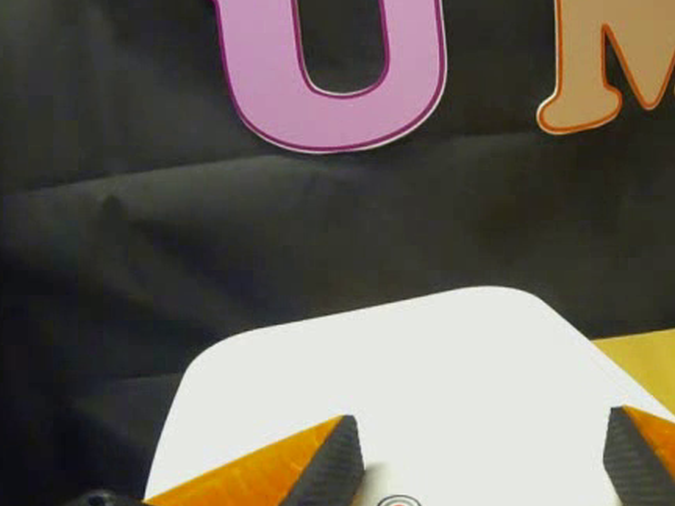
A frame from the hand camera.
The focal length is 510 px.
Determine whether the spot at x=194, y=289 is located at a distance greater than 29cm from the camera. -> Yes
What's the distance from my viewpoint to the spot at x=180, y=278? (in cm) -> 68.2cm
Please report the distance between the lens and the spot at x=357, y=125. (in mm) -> 564mm
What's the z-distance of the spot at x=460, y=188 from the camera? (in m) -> 0.580m
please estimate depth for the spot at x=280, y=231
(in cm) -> 63.8cm
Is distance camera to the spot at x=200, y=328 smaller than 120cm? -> Yes
